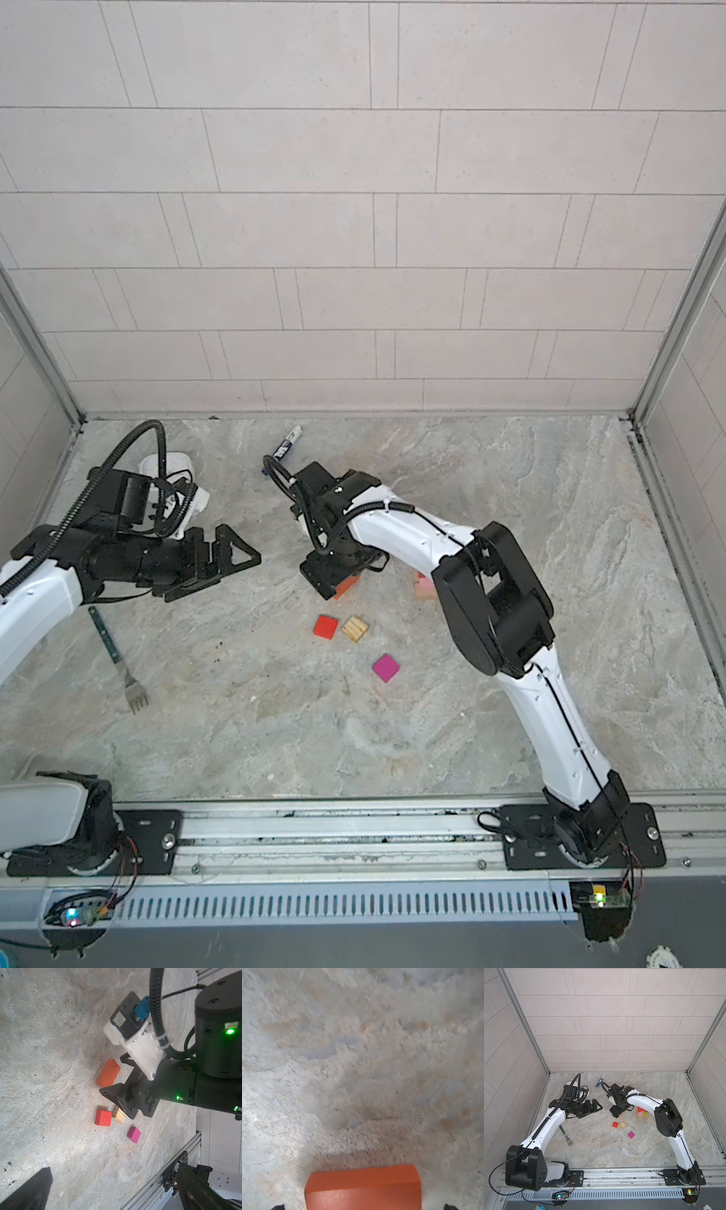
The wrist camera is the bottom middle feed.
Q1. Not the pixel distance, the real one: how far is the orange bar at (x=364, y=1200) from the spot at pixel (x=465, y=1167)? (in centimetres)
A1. 6.1

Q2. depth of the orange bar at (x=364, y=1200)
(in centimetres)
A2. 9.1

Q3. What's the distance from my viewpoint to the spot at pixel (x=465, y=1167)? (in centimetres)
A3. 10.6

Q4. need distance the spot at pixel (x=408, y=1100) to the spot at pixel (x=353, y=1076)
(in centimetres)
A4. 3.1

